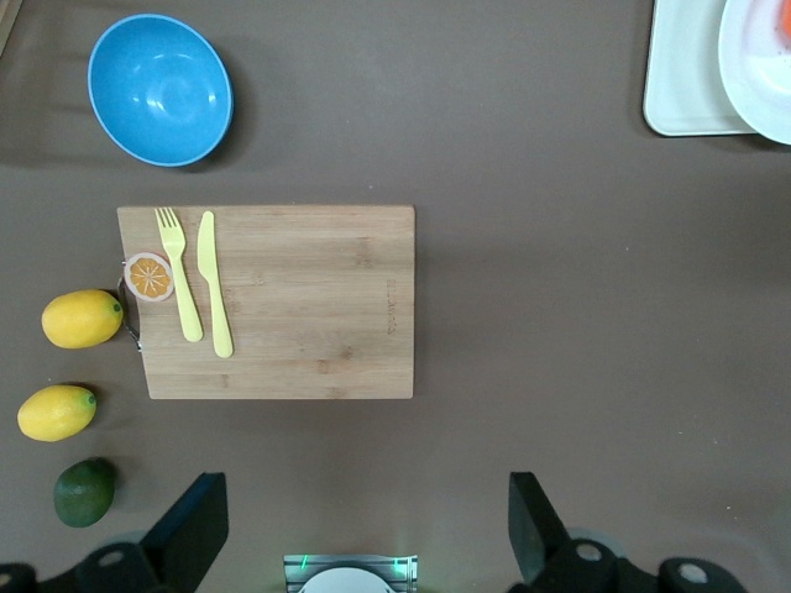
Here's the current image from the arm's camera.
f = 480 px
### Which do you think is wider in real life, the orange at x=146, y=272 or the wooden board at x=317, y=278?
the wooden board

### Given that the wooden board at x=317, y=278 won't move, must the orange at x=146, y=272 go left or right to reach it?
right

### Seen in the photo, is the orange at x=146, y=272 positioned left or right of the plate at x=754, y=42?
left

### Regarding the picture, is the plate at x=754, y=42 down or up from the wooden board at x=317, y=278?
up

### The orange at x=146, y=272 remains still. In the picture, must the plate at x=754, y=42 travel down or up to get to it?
down

